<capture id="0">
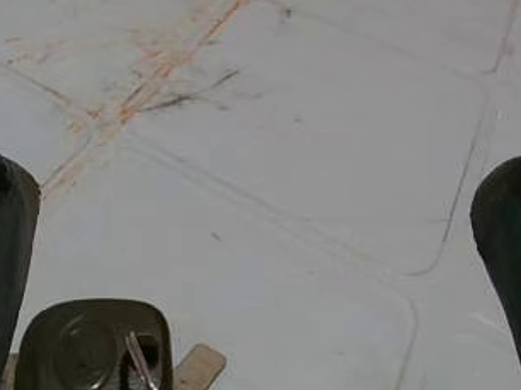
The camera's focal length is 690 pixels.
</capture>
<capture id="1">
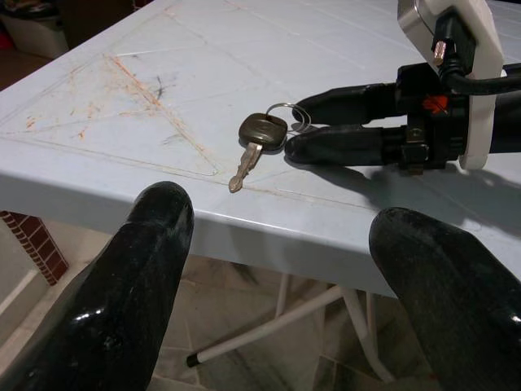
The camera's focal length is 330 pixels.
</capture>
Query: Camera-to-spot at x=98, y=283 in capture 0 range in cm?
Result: It's roughly 17.4 centimetres from the lens.
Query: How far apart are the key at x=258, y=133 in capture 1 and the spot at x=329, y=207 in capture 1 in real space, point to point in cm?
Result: I'd say 7.4 centimetres.
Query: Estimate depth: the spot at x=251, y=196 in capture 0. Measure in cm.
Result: Maybe 20.4 centimetres.
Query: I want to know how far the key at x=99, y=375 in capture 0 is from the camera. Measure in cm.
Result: Close to 14.3 centimetres.
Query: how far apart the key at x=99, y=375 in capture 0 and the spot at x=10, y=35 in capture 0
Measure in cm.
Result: They're about 15.8 centimetres apart.
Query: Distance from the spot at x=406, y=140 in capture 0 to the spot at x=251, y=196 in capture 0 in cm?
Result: Best guess: 6.1 centimetres.
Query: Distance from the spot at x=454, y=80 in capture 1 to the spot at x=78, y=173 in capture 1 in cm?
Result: That's roughly 20.6 centimetres.
